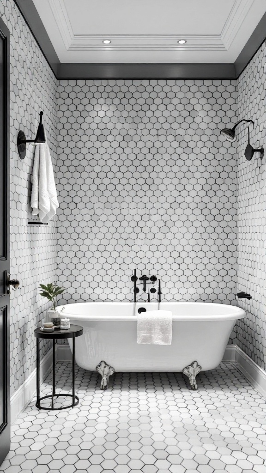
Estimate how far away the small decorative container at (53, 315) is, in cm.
302.0
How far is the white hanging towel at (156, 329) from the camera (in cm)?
313.3
